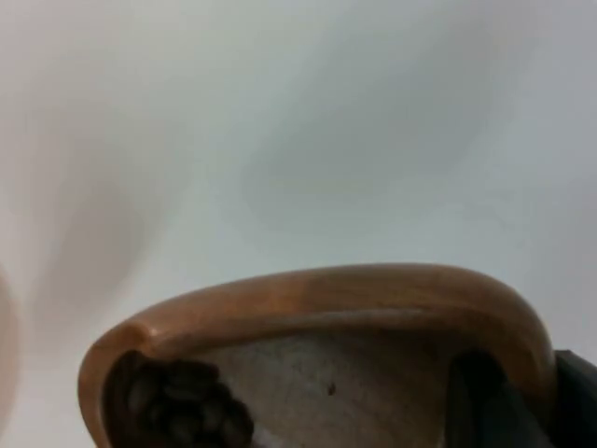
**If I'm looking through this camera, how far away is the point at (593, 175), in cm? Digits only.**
31.0

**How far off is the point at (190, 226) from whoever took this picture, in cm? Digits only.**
32.6

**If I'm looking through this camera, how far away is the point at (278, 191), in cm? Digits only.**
32.2

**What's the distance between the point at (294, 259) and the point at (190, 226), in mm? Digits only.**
63

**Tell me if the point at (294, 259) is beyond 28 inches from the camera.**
Nope

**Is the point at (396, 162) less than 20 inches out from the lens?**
Yep

